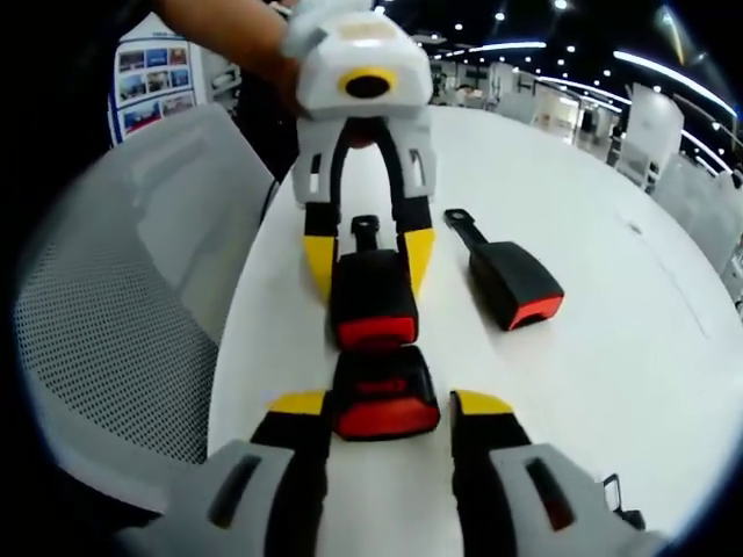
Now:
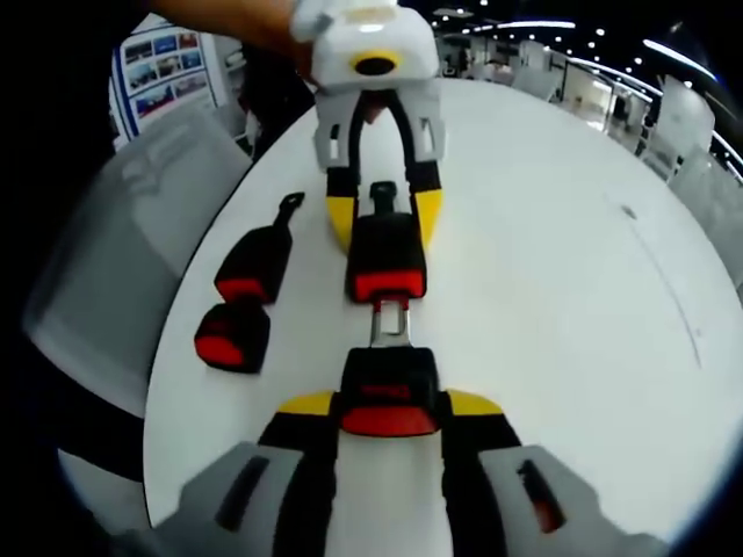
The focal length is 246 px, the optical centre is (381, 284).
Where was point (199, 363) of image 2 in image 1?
hidden
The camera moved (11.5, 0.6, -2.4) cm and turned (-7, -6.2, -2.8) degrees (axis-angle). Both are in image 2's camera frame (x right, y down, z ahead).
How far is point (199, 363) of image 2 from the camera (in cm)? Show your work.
Same point in image 1: hidden, so can't triangulate
Estimated depth: about 14.9 cm
